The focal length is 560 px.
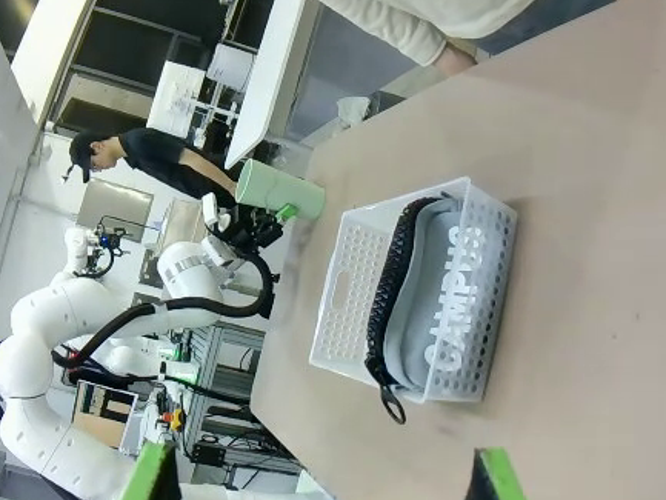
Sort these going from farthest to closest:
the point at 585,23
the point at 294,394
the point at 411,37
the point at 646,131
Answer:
the point at 294,394, the point at 411,37, the point at 585,23, the point at 646,131

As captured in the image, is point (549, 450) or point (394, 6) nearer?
point (549, 450)

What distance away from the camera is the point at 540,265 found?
1.612 feet

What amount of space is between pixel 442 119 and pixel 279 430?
0.60 m

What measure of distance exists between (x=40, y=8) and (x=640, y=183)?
17.719 feet

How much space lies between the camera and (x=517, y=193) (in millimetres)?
551

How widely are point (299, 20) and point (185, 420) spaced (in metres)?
1.66

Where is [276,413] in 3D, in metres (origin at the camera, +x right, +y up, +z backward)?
(-0.104, -0.304, -1.003)

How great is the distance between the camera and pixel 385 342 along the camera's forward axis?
0.51m

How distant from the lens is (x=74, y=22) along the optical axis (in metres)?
4.47

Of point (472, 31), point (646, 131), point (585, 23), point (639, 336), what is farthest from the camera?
point (472, 31)

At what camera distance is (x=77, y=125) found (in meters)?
4.89

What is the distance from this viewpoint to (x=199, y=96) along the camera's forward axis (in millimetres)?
4261

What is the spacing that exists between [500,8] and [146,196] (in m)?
4.69

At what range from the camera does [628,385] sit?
1.192 ft

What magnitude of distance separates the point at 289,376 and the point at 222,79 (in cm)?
373.3

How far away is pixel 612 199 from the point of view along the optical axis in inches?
16.83

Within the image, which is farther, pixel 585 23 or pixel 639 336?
pixel 585 23

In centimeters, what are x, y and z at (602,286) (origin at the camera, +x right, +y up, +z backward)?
(21.9, -2.7, -41.5)

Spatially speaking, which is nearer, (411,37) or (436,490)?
(436,490)

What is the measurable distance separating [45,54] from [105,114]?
0.85 m

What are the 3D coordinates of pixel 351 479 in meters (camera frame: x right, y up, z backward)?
(0.027, -0.297, -0.681)

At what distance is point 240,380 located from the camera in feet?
8.48
